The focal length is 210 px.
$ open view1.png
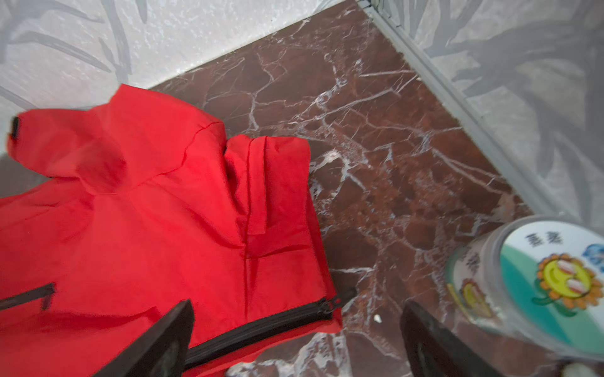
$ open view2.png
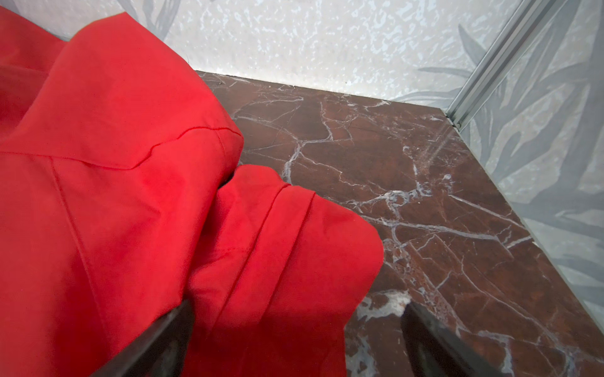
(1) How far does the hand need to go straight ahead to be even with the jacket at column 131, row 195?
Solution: Roughly 5.8cm.
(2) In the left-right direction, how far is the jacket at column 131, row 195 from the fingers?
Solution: 10.1cm to the left, roughly.
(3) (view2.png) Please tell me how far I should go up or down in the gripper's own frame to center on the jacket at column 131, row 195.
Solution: Roughly 2.5cm up.
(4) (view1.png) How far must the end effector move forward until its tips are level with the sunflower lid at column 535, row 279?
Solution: Roughly 3.8cm.
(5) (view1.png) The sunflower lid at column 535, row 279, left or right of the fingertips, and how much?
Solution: My estimate is 16.4cm to the right.
